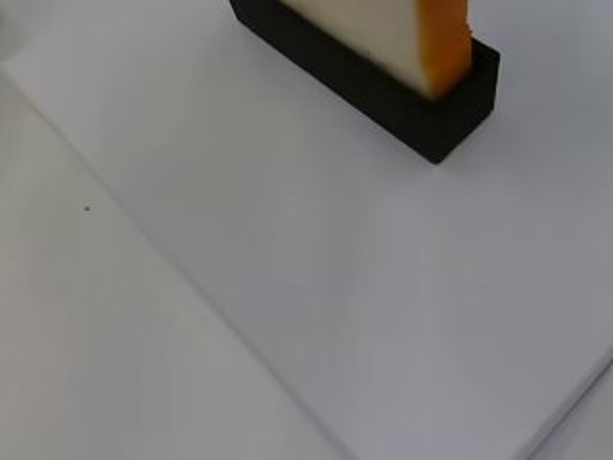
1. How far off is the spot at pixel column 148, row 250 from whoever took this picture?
34.6 centimetres
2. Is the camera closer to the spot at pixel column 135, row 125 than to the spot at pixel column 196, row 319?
no
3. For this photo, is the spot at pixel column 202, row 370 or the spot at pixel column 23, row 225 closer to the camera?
the spot at pixel column 202, row 370
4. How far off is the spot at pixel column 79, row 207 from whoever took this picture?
37.3 centimetres
